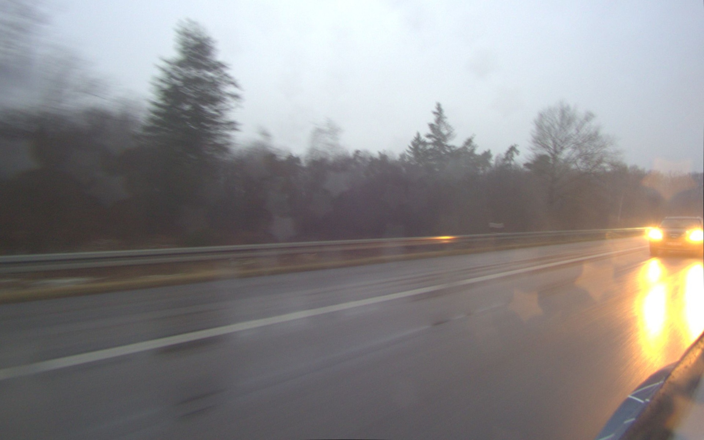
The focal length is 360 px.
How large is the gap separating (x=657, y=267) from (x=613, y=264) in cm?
111

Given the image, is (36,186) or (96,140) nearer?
(36,186)

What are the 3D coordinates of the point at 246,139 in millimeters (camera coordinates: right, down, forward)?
(-17868, -13118, 64592)

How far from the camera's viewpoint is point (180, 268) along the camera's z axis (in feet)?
61.9

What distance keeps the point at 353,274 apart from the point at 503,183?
61.1 meters

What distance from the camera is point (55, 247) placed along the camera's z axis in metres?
7.09

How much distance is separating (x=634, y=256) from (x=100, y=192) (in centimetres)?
3046

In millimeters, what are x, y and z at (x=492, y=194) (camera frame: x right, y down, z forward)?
(25167, -3605, 63264)

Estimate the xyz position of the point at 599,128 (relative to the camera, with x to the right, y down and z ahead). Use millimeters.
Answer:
(33272, -11124, 48086)

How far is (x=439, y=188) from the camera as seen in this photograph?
3327 centimetres

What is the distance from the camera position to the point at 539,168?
48.5m

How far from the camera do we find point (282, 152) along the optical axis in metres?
45.5

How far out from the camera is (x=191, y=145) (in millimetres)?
49136

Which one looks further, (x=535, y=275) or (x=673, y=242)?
(x=673, y=242)

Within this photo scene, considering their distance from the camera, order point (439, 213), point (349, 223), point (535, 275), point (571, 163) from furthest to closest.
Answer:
point (571, 163) → point (349, 223) → point (439, 213) → point (535, 275)

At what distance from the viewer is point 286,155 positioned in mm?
45356

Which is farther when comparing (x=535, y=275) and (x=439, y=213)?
(x=439, y=213)

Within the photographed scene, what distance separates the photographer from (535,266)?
11.5 meters

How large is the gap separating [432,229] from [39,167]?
95.4 feet

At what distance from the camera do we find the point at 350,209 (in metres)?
36.1

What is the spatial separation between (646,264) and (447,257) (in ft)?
20.7

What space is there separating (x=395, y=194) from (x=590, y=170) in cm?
3222

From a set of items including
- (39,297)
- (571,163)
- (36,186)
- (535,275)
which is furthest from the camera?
(571,163)
